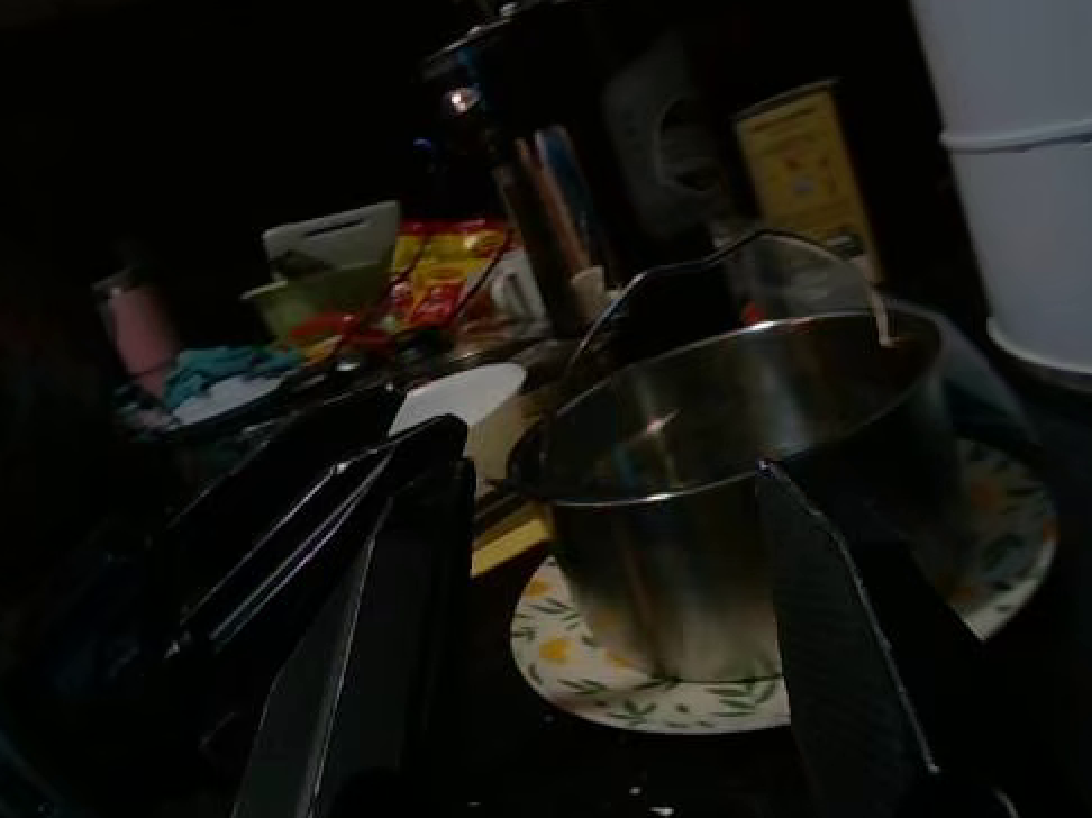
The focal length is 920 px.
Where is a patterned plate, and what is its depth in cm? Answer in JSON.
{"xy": [567, 668], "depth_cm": 30.7}
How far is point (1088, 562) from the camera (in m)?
0.260
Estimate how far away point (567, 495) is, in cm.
28.6
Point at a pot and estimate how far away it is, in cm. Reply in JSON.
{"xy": [670, 567], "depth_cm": 26.8}
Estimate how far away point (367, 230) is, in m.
1.106
